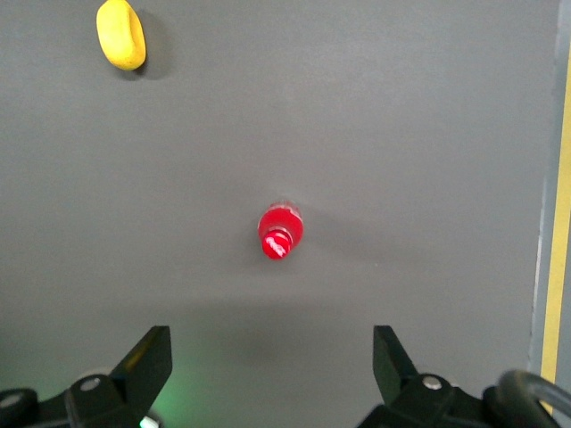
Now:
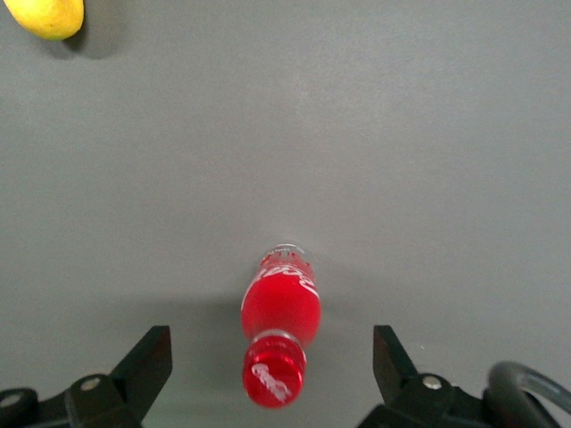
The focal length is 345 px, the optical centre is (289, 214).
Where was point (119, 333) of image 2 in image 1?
[174, 262]
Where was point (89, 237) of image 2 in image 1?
[153, 198]
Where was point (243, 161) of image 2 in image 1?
[252, 145]
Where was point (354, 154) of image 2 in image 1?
[326, 138]
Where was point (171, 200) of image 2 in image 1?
[206, 172]
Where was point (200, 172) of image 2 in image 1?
[224, 153]
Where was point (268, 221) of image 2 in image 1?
[270, 184]
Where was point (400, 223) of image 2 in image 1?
[358, 183]
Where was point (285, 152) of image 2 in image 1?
[280, 138]
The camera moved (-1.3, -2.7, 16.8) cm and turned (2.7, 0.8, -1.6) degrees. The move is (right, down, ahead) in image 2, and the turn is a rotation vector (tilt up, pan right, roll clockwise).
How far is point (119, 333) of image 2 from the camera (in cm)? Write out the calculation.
Same point in image 1: (174, 262)
Lens distortion: small
With the camera's turn undone = (174, 262) rotated by (-2.7, -0.8, 1.6) degrees = (166, 276)
Disparity in y = 276 - 333 = -57 px
Pixels from centre = 276 - 214 = 62 px
Depth = (focal length * move down - pixels from centre * move ahead) / disparity = (345 * (-2.7) - 62 * 16.8) / (-57) = (-931.5 - 1041.6) / (-57) = -1973.1 / (-57) = 34.6 cm
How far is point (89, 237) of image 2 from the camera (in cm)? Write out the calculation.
Same point in image 1: (153, 198)
Lens distortion: small
With the camera's turn undone = (153, 198) rotated by (-2.7, -0.8, 1.6) degrees = (148, 210)
Disparity in x = 148 - 89 = 59 px
Pixels from centre = 148 - 289 = -141 px
Depth = (focal length * move right - pixels from centre * move ahead) / disparity = (345 * (-1.3) - (-141) * 16.8) / 59 = (-448.5 - (-2368.8)) / 59 = 1920.3 / 59 = 32.5 cm
